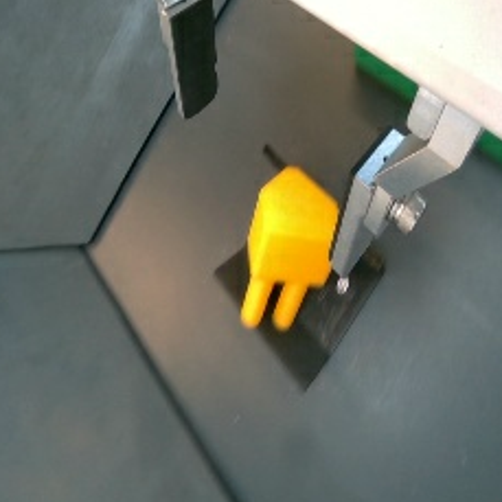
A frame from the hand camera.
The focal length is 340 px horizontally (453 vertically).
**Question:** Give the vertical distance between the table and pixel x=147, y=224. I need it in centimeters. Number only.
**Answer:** 0.0

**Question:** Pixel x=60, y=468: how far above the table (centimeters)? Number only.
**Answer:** 8.3

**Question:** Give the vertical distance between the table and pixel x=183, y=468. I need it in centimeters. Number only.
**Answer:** 2.4

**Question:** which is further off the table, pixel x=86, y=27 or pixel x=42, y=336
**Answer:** pixel x=86, y=27

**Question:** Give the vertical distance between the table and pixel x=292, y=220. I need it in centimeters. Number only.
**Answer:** 10.0

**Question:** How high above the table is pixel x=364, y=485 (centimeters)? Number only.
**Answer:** 0.0

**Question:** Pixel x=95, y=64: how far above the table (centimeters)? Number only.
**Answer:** 6.3

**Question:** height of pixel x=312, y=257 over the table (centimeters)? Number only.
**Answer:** 8.5

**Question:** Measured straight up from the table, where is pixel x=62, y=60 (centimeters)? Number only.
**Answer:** 8.3

